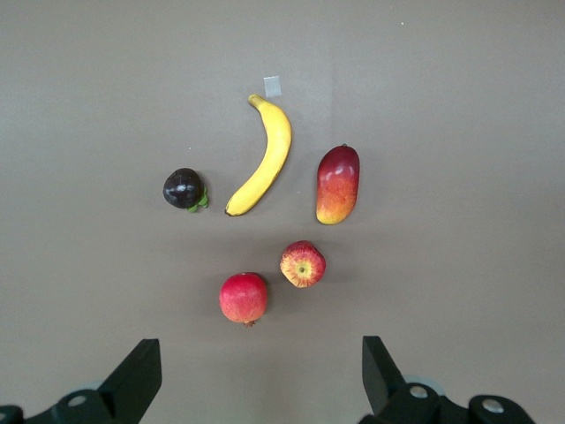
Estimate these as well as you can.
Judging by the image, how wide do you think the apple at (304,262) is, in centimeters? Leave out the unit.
6.8
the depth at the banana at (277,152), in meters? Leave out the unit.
0.508
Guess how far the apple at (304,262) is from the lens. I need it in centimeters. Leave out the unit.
51.4
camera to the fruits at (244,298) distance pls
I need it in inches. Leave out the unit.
20.6
